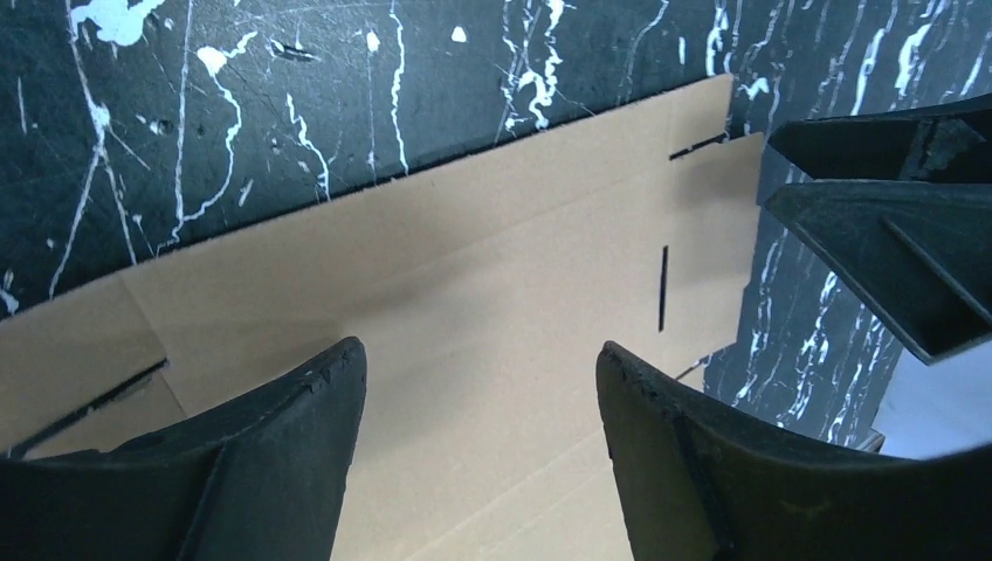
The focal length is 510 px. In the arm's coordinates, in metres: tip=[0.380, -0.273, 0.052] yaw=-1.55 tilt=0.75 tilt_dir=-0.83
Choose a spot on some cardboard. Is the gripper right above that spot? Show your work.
Cardboard: pixel (483, 263)
Where the gripper would land: (425, 305)
Offset right in the picture ≈ 0.023 m
Offset up in the picture ≈ 0.011 m
Picture right, in the arm's axes = (cos(yaw), sin(yaw)) = (cos(-1.55), sin(-1.55)) = (0.021, -1.000)
Picture up, in the arm's axes = (-sin(yaw), cos(yaw)) = (1.000, 0.021)
Move = offset right × picture right + offset up × picture up = 0.023 × (0.021, -1.000) + 0.011 × (1.000, 0.021) = (0.011, -0.023) m
Target = tip + move = (0.380, -0.273) + (0.011, -0.023) = (0.391, -0.296) m
Length of the move = √(0.011² + (-0.023)²) = 0.025 m
Lined up (within 0.02 m)? 0.025 ≥ 0.02, so no
